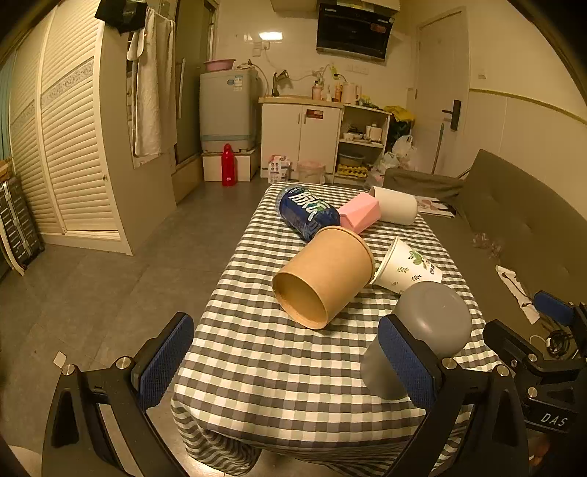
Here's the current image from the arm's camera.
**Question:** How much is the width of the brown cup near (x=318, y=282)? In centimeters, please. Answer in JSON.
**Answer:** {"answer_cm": 7.2}

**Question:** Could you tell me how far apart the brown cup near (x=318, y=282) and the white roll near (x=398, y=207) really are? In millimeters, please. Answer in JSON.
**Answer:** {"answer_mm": 315}

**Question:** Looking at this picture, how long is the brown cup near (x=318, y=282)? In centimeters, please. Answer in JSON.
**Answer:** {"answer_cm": 11.6}

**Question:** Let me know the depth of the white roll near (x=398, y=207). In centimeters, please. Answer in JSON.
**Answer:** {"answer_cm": 41.2}

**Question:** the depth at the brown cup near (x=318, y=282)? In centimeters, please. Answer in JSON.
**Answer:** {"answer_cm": 19.8}

